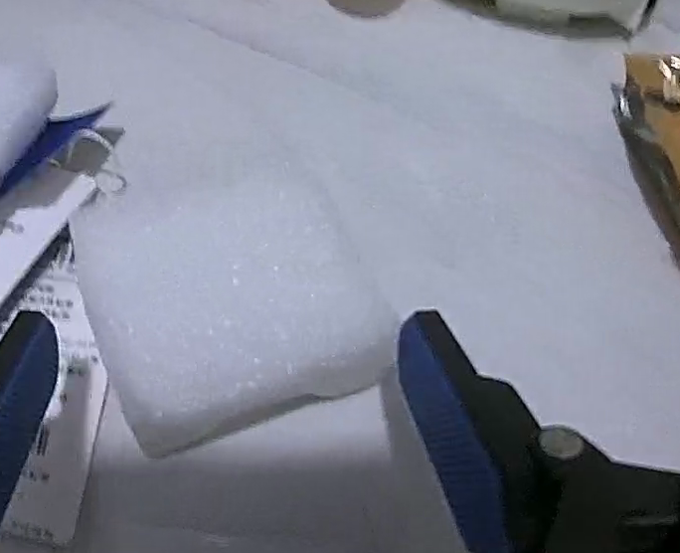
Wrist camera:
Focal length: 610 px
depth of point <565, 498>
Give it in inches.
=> Approximately 2.9 inches
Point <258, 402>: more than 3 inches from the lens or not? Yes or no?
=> Yes
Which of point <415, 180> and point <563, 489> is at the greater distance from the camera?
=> Point <415, 180>
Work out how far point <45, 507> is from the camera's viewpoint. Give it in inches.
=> Approximately 4.7 inches
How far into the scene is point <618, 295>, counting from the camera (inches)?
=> Approximately 7.1 inches
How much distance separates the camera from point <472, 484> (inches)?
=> Approximately 3.4 inches
